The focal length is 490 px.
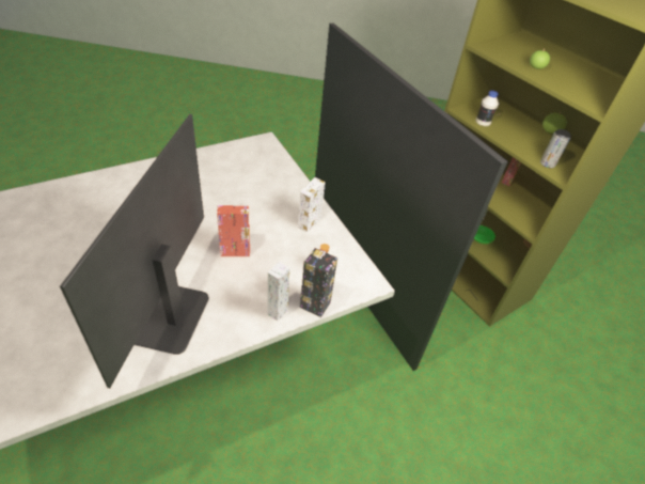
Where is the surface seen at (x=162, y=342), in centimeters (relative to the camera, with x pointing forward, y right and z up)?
(131.6, -43.6, -27.4)

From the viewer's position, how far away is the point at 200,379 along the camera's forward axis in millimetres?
1970

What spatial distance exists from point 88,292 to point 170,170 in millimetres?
383

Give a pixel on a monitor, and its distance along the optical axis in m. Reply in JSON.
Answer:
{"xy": [142, 265], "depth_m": 1.124}

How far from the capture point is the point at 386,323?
218.2cm

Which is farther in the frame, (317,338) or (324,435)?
(317,338)

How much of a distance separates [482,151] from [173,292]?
3.044 feet

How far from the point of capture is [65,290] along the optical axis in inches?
32.89

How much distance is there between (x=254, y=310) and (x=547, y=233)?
1.175 meters

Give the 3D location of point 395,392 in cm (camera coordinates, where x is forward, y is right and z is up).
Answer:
(201.1, 29.9, -61.8)

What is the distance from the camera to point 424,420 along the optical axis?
1939 millimetres

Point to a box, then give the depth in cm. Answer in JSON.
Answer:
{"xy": [234, 230], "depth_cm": 148.2}

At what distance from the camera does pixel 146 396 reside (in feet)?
6.232

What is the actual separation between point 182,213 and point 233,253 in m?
0.293

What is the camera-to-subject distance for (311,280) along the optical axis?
52.70 inches

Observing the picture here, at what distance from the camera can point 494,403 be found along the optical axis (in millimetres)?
2018

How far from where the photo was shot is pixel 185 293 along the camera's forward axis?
143.8 cm

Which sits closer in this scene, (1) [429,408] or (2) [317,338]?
(1) [429,408]

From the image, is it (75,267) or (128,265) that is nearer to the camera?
(75,267)
